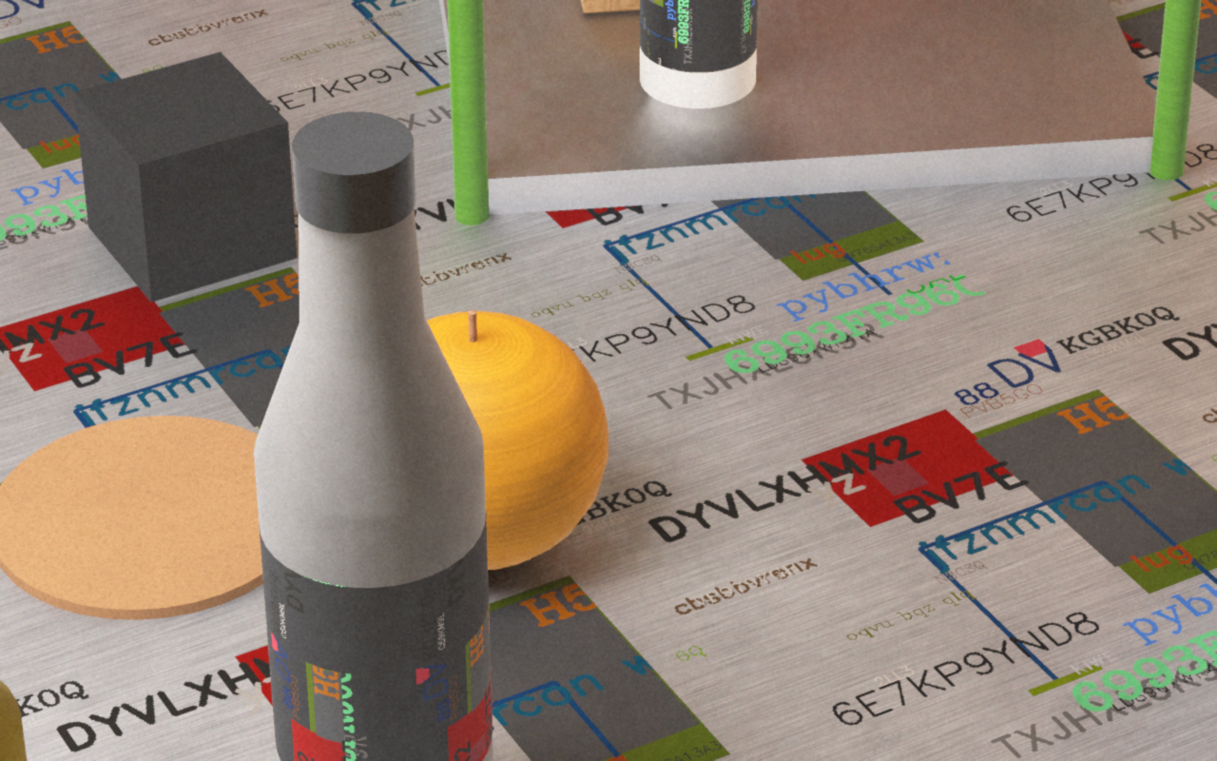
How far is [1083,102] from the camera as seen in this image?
1.329 m

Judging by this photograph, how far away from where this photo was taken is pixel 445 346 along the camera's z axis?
1.097m

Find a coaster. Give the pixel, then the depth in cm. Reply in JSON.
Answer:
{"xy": [135, 518], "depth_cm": 114.4}

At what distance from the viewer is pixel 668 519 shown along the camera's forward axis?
1149mm

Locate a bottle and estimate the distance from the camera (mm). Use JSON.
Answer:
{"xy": [371, 481], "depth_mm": 921}

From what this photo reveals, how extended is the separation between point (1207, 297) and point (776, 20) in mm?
221

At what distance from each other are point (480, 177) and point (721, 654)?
255 mm

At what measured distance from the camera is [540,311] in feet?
4.088

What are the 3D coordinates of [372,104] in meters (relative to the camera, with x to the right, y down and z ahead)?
(-0.089, -0.104, 1.360)

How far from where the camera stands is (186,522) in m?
1.142

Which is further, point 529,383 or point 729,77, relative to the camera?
point 729,77

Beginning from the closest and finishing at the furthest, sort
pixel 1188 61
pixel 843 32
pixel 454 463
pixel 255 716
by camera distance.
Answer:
pixel 454 463, pixel 255 716, pixel 1188 61, pixel 843 32

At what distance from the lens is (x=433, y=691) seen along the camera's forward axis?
962 mm

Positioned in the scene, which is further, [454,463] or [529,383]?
[529,383]

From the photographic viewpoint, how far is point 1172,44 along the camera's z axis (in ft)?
4.206

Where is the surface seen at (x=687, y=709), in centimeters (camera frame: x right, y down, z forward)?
(2.4, 9.7, 107.4)

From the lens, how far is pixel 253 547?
1.132 metres

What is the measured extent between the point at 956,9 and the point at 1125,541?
0.315 meters

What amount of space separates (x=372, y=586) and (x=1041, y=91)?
0.483 m
